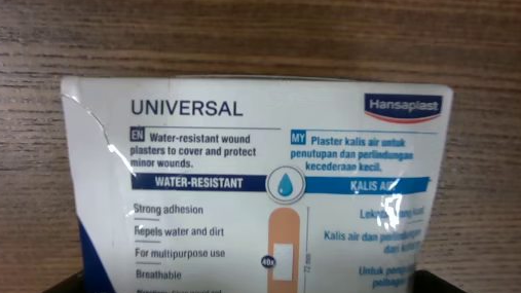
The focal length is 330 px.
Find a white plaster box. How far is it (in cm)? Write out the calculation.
Pixel: (257, 214)
Edges: (76, 212), (430, 212)
Size in pixels = 430 - 76 = 354 px
Real size ≈ 7.5 cm
Depth = focal length * real size / size in pixels = 330 * 7.5 / 354 = 7.0 cm
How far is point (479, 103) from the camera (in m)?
0.109
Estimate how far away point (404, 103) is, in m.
0.067
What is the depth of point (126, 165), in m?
0.068
